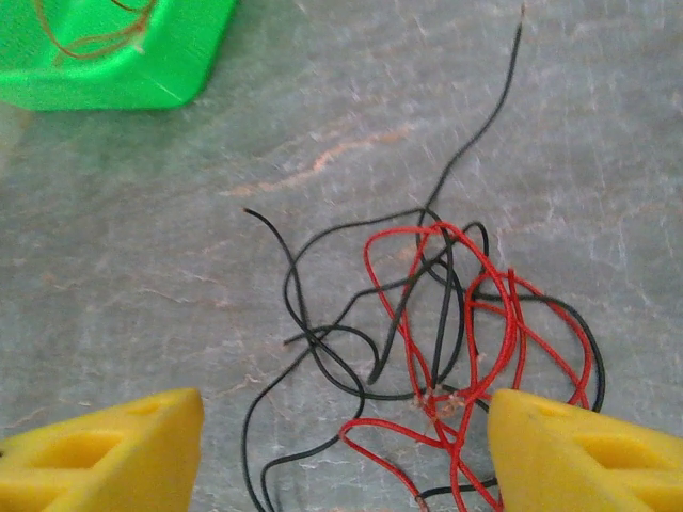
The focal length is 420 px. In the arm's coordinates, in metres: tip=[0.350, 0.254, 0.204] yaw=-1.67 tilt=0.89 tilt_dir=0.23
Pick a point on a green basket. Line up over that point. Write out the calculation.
Green basket: pixel (164, 75)
Where the gripper would land: (459, 413)
Offset right in the picture ≈ -0.227 m
Offset up in the picture ≈ 0.288 m
Picture right, in the arm's axes = (cos(yaw), sin(yaw)) = (cos(-1.67), sin(-1.67)) = (-0.099, -0.995)
Picture up, in the arm's axes = (-sin(yaw), cos(yaw)) = (0.995, -0.099)
Move = offset right · picture right + offset up · picture up = -0.227 · (-0.099, -0.995) + 0.288 · (0.995, -0.099) = (0.309, 0.197) m
Target = tip + move = (0.350, 0.254) + (0.309, 0.197) = (0.659, 0.451) m
Distance to move = √(0.309² + 0.197²) = 0.366 m
Lined up before moving (within 0.02 m)? 0.366 ≥ 0.02, so no
